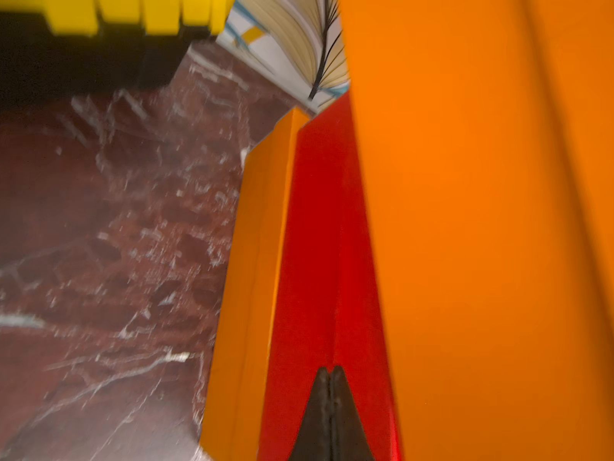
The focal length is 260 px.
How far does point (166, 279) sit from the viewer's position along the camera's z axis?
289 millimetres

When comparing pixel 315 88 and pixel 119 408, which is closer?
pixel 119 408

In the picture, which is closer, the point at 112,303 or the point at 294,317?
the point at 294,317

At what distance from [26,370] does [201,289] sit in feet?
0.446

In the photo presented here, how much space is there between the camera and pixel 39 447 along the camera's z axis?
21.3 centimetres

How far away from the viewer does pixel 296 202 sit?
0.830ft

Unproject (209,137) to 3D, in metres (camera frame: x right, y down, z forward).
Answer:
(-0.127, -0.115, 0.354)

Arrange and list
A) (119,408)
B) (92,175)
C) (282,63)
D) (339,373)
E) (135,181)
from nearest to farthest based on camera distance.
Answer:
(339,373) < (119,408) < (92,175) < (135,181) < (282,63)

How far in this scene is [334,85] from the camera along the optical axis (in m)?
0.508

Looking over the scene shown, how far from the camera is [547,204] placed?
0.073 m

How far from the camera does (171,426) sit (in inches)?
10.43

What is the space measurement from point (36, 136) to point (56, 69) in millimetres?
65

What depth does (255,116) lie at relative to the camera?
0.411 meters

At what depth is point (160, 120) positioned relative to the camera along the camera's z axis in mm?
319

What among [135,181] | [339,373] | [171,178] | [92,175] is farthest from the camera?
[171,178]

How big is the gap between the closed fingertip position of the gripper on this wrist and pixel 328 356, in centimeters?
8.3

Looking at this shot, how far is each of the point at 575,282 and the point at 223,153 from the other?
0.368 metres

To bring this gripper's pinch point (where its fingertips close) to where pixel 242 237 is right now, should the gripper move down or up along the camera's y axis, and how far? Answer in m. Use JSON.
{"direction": "up", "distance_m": 0.043}

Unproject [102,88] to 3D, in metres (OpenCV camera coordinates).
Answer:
(-0.203, -0.133, 0.277)

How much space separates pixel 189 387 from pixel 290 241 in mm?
182

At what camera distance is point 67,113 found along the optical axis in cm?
26.6

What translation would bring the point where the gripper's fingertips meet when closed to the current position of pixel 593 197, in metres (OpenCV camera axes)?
(0.070, -0.059, -0.031)

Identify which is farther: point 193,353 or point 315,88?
point 315,88

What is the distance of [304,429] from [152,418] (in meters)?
0.267

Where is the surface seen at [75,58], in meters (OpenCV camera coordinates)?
(-0.177, -0.124, 0.214)

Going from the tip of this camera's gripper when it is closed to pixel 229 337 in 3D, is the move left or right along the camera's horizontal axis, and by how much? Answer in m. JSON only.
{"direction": "left", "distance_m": 0.089}

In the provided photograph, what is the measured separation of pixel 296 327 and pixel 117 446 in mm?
189
